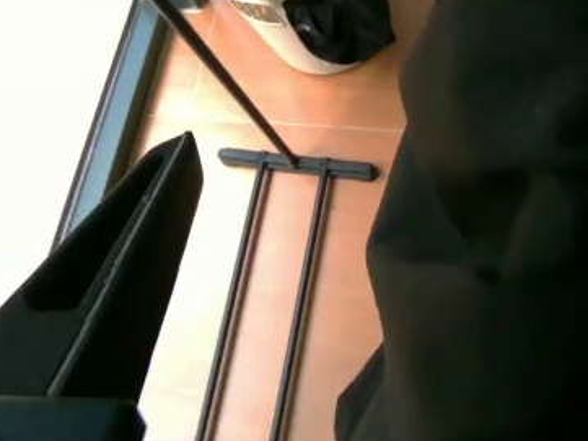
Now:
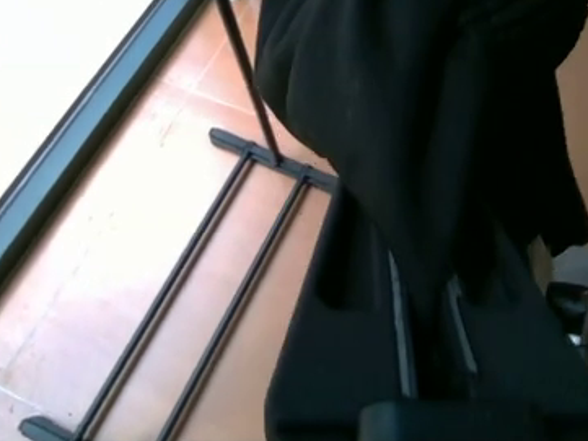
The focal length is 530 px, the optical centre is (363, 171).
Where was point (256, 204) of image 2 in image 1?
[287, 211]
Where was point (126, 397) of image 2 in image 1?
[222, 435]
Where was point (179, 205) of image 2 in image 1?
[213, 235]
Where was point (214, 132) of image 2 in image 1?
[222, 153]
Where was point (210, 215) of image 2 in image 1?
[246, 236]
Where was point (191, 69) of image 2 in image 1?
[181, 93]
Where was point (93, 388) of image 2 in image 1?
[188, 435]
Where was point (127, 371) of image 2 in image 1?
[215, 410]
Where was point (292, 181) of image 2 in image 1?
[315, 178]
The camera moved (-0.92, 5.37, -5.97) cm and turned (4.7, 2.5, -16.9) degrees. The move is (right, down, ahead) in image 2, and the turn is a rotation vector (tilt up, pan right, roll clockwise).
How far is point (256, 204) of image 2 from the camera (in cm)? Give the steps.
In image 1: (287, 211)
Lens distortion: small
With the camera's turn undone = (287, 211) rotated by (-4.7, -2.5, 16.9) degrees = (248, 227)
Parallax in y = 227 − 204 = 23 px
Pixels from centre = 227 − 171 = 56 px
Depth = (focal length × move down − pixels from centre × move ahead) / parallax = (530 × 5.37 − 56 × (-5.97)) / 23 = (2846.1 − (-334.32)) / 23 = 3180.42 / 23 = 138.3 cm
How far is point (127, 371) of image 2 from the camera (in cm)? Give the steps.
In image 1: (215, 410)
Lens distortion: small
With the camera's turn undone = (215, 410) rotated by (-4.7, -2.5, 16.9) degrees = (110, 407)
Parallax in y = 407 − 371 = 36 px
Pixels from centre = 407 − 171 = 236 px
Depth = (focal length × move down − pixels from centre × move ahead) / parallax = (530 × 5.37 − 236 × (-5.97)) / 36 = (2846.1 − (-1408.92)) / 36 = 4255.02 / 36 = 118.2 cm
